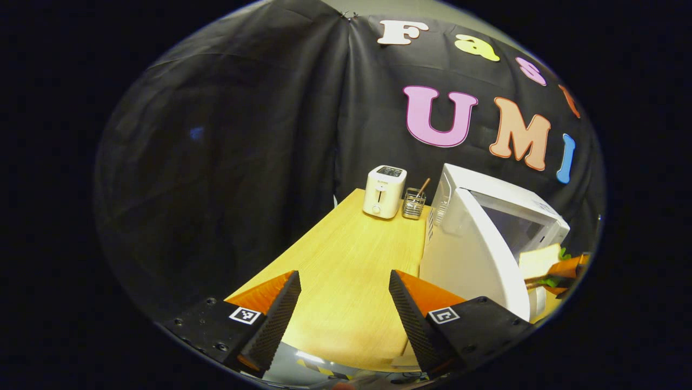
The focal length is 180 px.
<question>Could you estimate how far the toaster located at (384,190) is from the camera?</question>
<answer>Somewhere near 0.551 m.</answer>
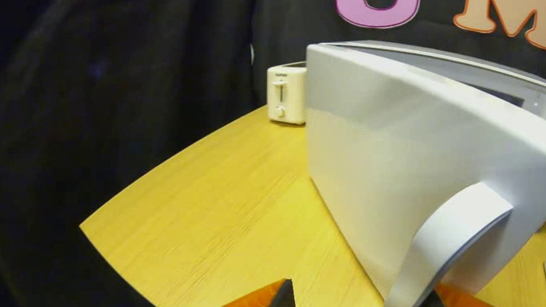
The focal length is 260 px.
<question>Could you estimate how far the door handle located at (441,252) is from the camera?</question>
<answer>Somewhere near 0.072 m.</answer>
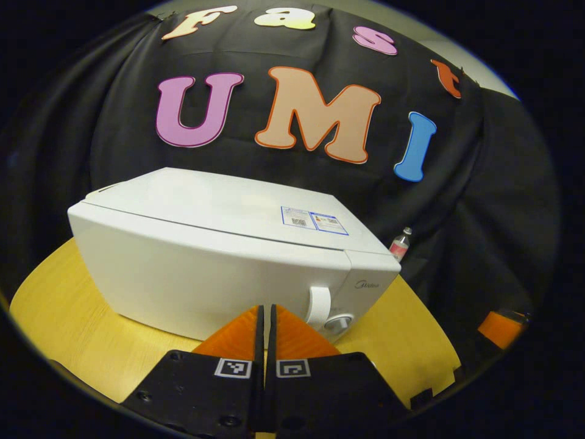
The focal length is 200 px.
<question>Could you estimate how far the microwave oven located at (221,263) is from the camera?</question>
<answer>Somewhere near 0.142 m.</answer>
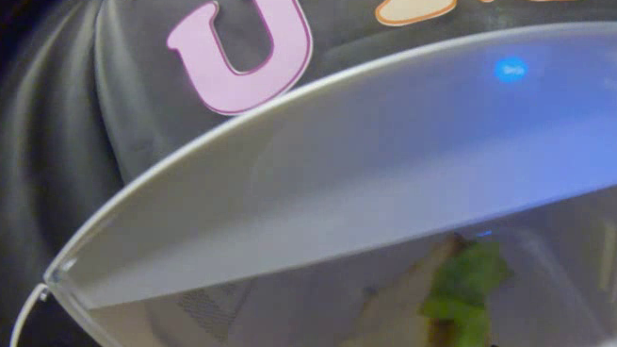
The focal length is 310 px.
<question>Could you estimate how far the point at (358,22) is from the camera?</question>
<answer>Somewhere near 0.411 m.</answer>
